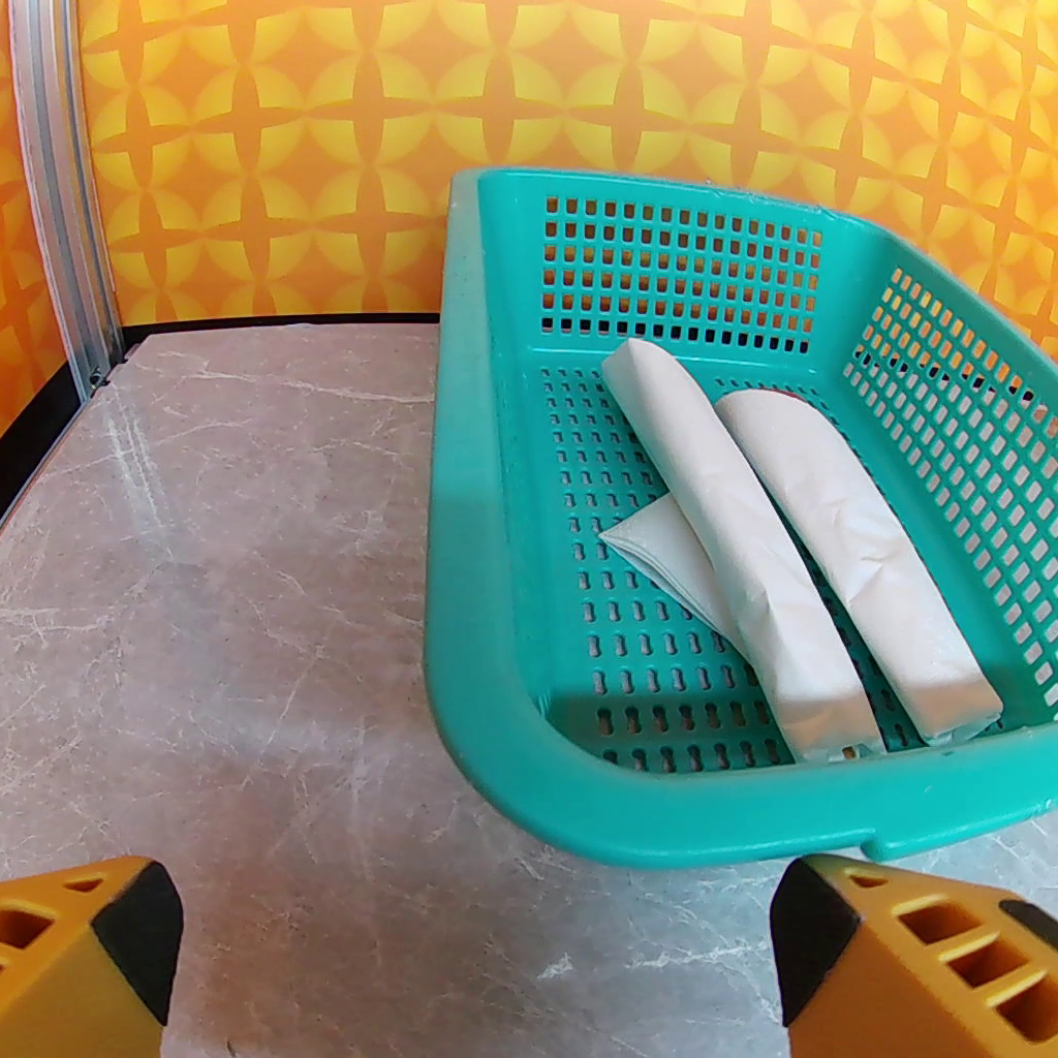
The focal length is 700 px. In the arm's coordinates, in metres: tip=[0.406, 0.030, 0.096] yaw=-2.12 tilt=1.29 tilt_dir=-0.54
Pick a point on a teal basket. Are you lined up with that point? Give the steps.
Teal basket: pixel (598, 714)
Going straight down, the gripper lands at: (429, 980)
Error right in the image ≈ 0.053 m
Error up in the image ≈ 0.080 m
Image right, in the arm's axes = (cos(yaw), sin(yaw)) = (cos(-2.12), sin(-2.12)) = (-0.522, -0.853)
Image up, in the arm's axes = (-sin(yaw), cos(yaw)) = (0.853, -0.522)
Move = error right * image right + error up * image up = 0.053 * (-0.522, -0.853) + 0.080 * (0.853, -0.522) = (0.041, -0.087) m
New position = tip + move = (0.406, 0.030) + (0.041, -0.087) = (0.447, -0.057) m
Length of the move = sqrt(0.041^2 + (-0.087)^2) = 0.096 m
Lined up (within 0.02 m)? 0.096 >= 0.02, so no
